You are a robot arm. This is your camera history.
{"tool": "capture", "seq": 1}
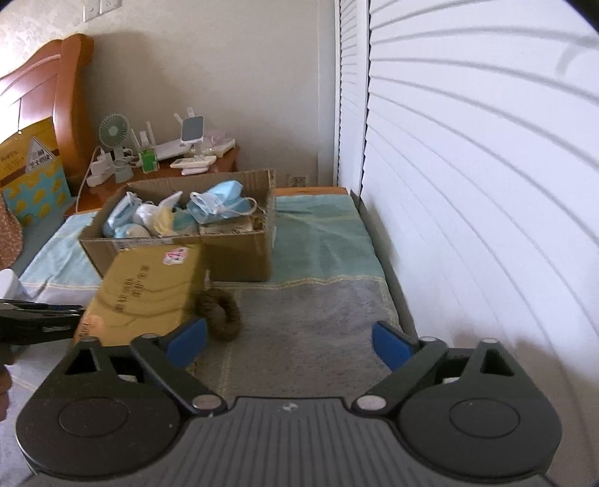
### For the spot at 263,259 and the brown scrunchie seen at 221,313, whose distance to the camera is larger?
The spot at 263,259

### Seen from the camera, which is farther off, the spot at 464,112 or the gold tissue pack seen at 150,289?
The gold tissue pack seen at 150,289

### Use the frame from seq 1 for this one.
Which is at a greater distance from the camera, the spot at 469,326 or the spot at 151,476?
The spot at 469,326

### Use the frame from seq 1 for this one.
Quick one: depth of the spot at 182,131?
~67.4 centimetres

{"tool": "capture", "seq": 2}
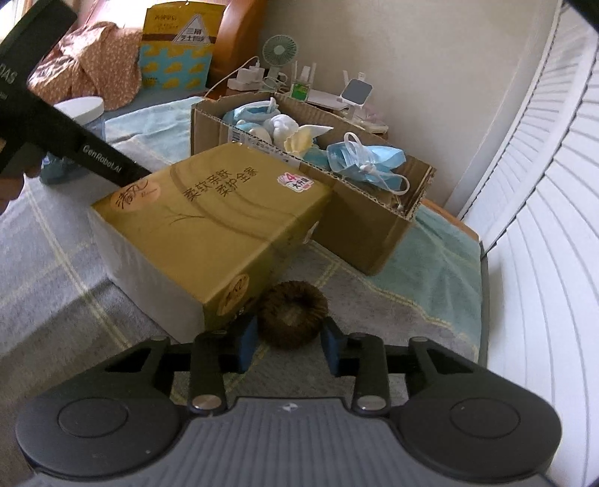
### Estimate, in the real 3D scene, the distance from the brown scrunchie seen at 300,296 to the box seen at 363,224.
~8.1 centimetres

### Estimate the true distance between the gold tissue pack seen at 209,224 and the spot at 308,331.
~7.5 centimetres

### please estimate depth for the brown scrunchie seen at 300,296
~15.0 centimetres

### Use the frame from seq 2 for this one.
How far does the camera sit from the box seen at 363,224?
~19.7 centimetres

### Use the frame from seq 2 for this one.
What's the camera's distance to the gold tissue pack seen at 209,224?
~13.4 centimetres

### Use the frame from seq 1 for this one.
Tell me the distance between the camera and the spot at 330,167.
~93.9 centimetres

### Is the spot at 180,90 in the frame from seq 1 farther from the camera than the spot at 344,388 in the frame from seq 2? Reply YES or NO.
YES

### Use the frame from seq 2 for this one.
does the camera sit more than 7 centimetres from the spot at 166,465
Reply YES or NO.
NO

